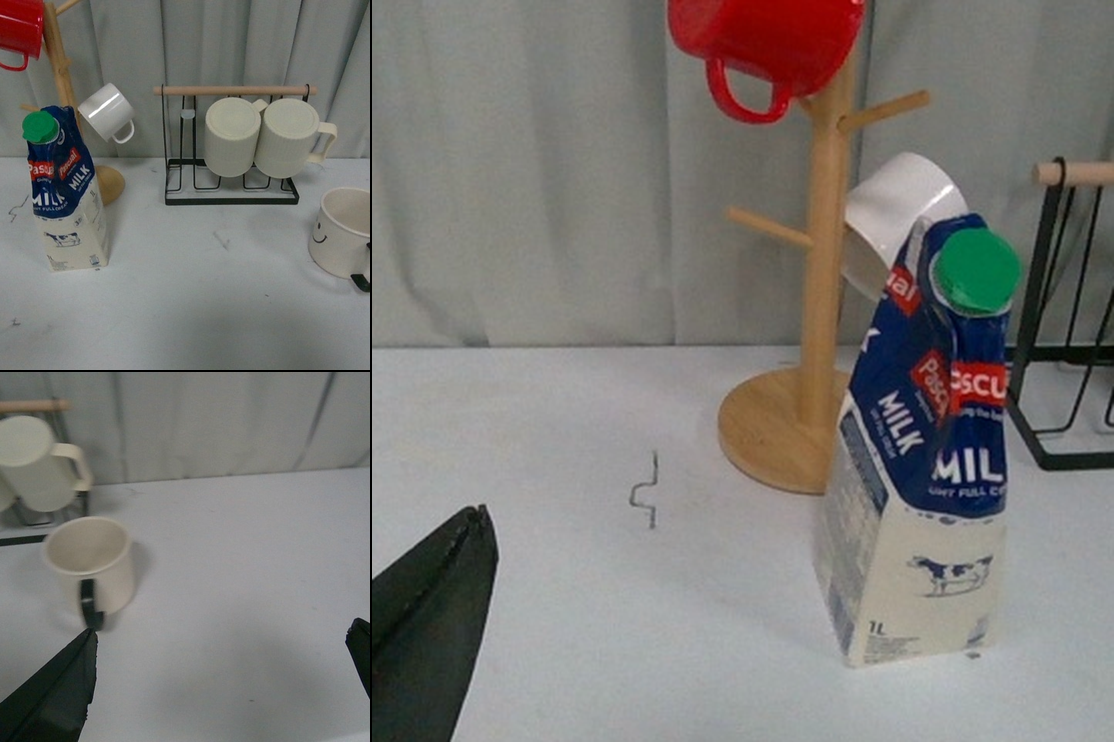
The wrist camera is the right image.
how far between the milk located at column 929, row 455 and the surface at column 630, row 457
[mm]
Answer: About 250 millimeters.
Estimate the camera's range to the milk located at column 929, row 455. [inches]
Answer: About 12.1 inches.
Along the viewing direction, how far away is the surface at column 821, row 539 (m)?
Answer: About 0.425 meters.
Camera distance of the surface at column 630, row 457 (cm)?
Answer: About 51.2 centimeters.
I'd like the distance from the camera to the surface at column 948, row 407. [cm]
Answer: About 30.0 centimeters.
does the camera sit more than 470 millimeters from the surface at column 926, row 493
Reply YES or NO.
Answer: NO.
